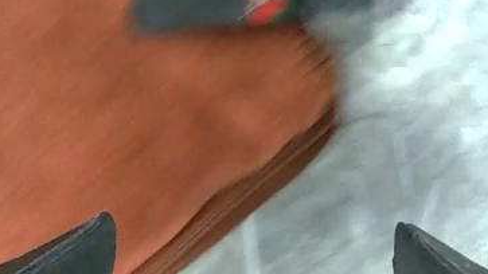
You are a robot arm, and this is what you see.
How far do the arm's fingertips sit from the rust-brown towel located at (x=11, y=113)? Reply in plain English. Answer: Straight-line range from the fingertips to the rust-brown towel: 130 mm.
